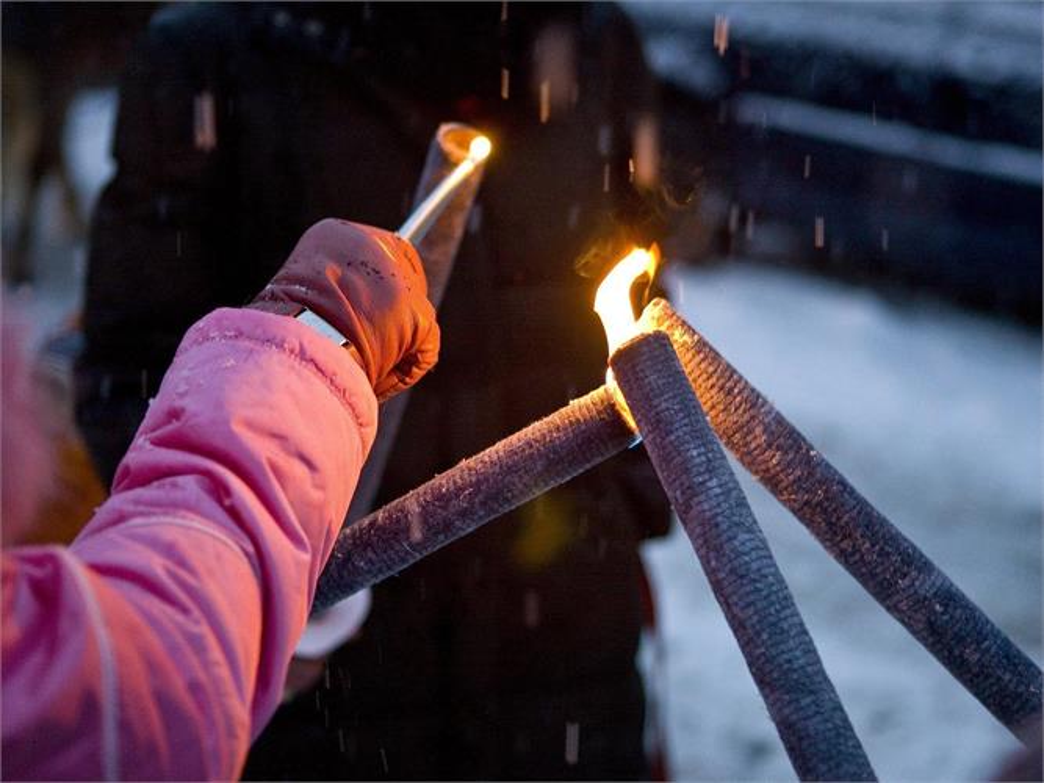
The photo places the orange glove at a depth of 1.061 meters.
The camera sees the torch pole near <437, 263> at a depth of 1.246 meters.
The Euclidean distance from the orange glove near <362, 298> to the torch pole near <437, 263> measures 0.191 meters.
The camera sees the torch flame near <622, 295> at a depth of 1.043 meters.
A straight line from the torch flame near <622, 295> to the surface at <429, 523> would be 0.178 meters long.
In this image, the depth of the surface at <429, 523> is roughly 0.980 meters.
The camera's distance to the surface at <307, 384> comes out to 1.002 meters.
